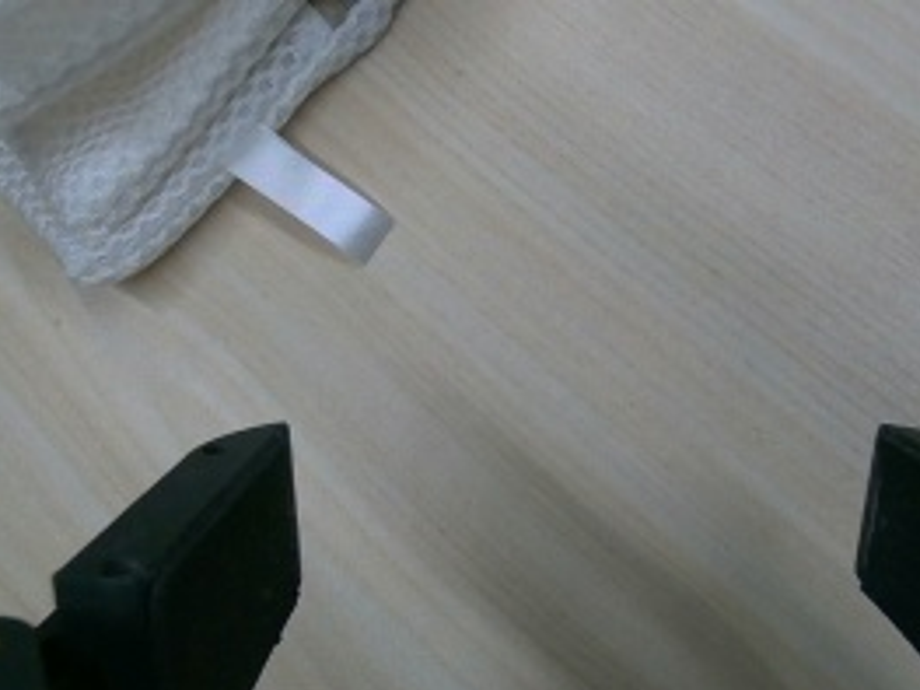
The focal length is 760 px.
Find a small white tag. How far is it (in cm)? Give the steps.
Location: (281, 173)
Opposite edges: (247, 148), (378, 242)
Size in pixels = sqrt((378 - 247)**2 + (242 - 148)**2) = 161 px
Physical size ~ 3.8 cm
Depth = focal length * physical size / size in pixels = 760 * 3.8 / 161 = 17.9 cm
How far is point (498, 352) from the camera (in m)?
0.16
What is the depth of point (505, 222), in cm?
16.5
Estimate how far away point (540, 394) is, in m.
0.16
